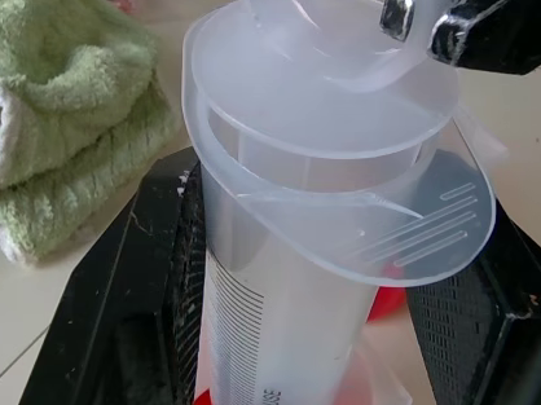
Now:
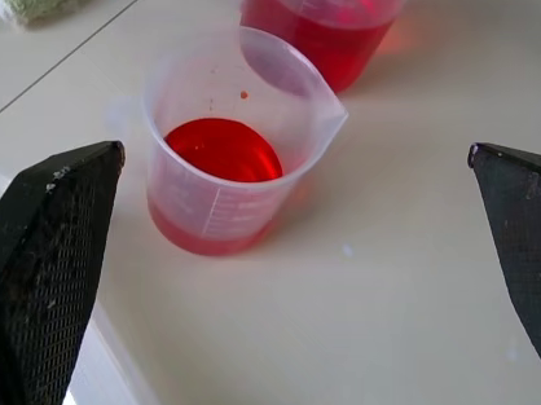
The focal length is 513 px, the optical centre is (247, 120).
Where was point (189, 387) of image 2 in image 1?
out of view
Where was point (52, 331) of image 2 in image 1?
on the gripper
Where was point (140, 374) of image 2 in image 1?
out of view
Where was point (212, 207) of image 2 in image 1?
out of view
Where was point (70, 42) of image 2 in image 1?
hidden
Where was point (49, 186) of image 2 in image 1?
on the gripper
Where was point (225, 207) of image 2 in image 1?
out of view
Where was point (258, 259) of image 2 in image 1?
out of view
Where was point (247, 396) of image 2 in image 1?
out of view
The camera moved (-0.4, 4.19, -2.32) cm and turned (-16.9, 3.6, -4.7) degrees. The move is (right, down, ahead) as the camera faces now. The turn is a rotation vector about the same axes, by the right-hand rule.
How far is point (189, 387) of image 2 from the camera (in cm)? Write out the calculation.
Match in image 1: out of view, so can't triangulate
Estimated depth: about 21.0 cm
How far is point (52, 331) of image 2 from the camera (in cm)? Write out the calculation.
Match in image 1: it moves with the camera, so can't triangulate
Estimated depth: about 6.8 cm
